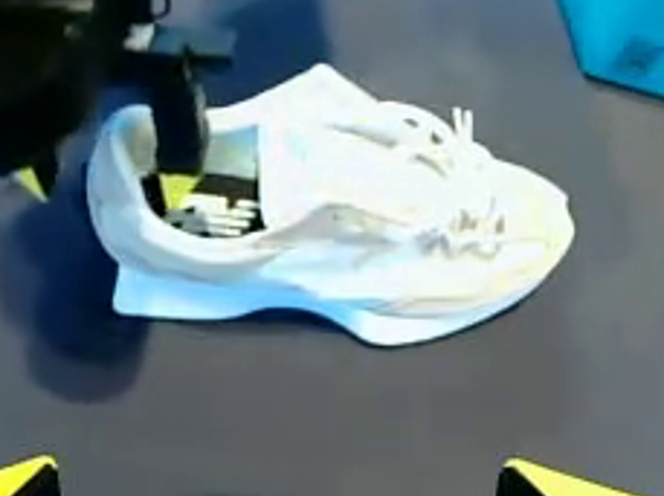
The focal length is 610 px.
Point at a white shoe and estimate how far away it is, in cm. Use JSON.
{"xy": [398, 233], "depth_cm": 29.0}
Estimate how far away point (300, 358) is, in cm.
35.2
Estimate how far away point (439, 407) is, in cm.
34.5
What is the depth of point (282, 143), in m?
0.300
